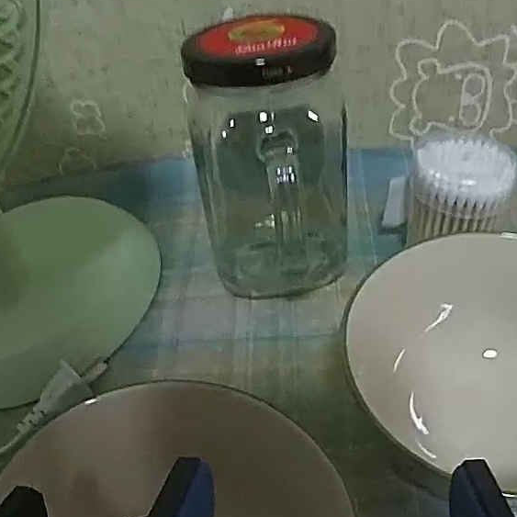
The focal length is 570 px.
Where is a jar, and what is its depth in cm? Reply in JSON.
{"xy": [265, 112], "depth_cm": 22.9}
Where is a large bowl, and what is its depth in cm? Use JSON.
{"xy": [495, 348], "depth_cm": 24.3}
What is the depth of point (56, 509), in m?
0.173
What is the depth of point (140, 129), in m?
0.374
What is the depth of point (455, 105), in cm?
37.3
